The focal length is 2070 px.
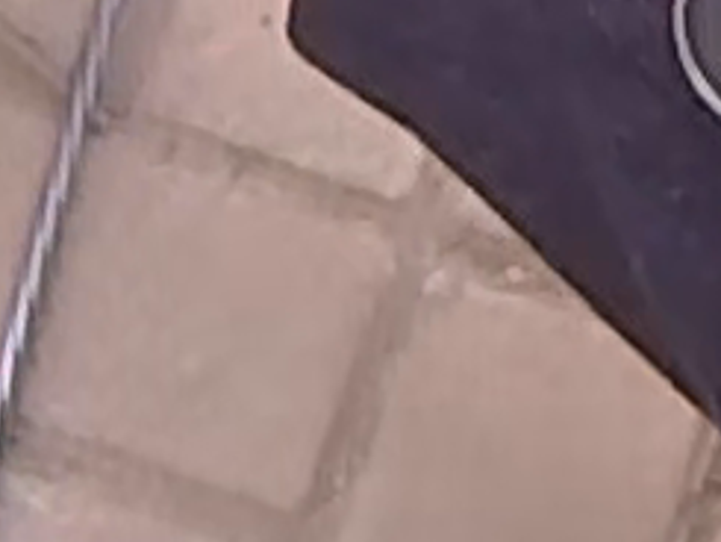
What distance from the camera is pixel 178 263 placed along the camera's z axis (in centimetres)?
62.1

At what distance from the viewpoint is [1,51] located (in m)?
0.634

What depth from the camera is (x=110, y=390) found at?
606 millimetres

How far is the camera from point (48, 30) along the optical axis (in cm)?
63.7

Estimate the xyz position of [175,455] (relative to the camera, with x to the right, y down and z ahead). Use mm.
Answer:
(-54, 54, 603)

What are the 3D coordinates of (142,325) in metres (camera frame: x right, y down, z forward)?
(-0.064, 0.016, 0.613)

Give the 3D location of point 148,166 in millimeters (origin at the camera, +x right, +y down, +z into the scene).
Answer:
(-64, -32, 631)

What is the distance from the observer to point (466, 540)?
0.602m

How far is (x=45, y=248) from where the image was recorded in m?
0.619

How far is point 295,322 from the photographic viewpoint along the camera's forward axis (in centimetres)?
61.6

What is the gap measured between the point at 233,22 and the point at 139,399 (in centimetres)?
12.5

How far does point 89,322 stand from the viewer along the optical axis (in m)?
0.613

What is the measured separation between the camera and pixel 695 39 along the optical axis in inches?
7.54
